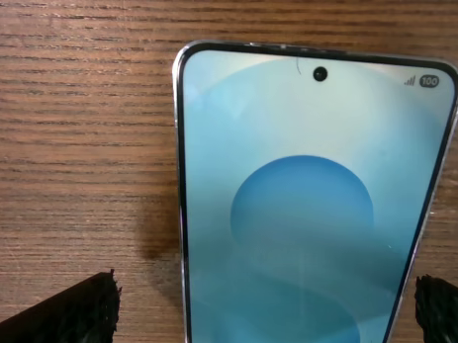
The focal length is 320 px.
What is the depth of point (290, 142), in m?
0.084
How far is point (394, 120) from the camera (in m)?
0.081
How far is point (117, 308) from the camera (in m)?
0.097
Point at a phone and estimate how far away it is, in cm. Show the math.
Position in the image: (316, 127)
Edges: (179, 198), (431, 198)
Apparent span = 431 − 179 = 252 px
Physical span ≈ 7.1 cm
Distance from the camera = focal length × physical span / apparent span = 320 × 7.1 / 252 = 9.0 cm
